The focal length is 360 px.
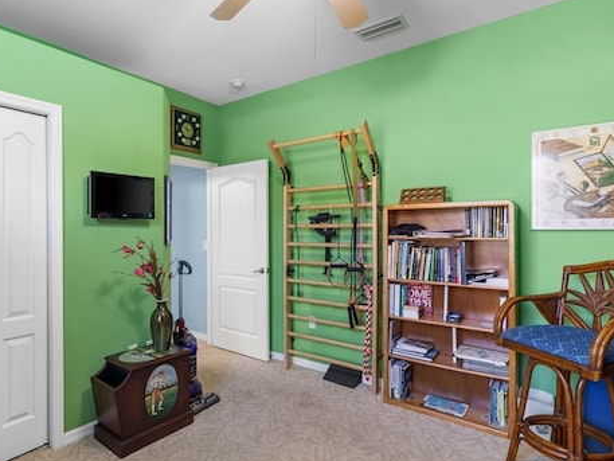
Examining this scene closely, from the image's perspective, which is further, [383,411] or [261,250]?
[261,250]

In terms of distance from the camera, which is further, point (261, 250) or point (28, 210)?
point (261, 250)

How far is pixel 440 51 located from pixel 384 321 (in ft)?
7.07

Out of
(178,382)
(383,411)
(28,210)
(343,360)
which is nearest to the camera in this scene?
(28,210)

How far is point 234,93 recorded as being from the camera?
389 cm

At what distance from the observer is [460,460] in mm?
2222

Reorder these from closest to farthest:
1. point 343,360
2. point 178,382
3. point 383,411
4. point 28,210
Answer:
point 28,210
point 178,382
point 383,411
point 343,360

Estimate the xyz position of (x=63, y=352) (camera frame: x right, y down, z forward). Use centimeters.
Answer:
(-152, 76, 207)

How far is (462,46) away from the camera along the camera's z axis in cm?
296

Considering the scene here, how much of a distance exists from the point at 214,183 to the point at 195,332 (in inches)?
76.7

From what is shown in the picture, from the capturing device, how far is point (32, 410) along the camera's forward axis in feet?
6.50

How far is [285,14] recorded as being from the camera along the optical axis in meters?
2.54

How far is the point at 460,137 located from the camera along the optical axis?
9.77 ft

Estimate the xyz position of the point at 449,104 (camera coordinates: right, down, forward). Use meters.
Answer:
(1.08, -0.98, 3.02)

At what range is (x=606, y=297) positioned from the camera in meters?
2.35

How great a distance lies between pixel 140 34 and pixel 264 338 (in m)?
2.94

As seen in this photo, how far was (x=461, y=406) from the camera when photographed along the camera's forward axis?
109 inches

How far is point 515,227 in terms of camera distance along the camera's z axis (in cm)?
263

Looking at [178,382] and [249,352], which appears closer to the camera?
[178,382]

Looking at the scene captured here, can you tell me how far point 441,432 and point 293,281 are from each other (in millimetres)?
1659

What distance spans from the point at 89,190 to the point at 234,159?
2088mm

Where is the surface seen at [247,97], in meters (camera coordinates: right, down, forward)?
(-0.68, -1.47, 4.01)

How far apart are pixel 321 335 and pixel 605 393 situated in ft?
6.60
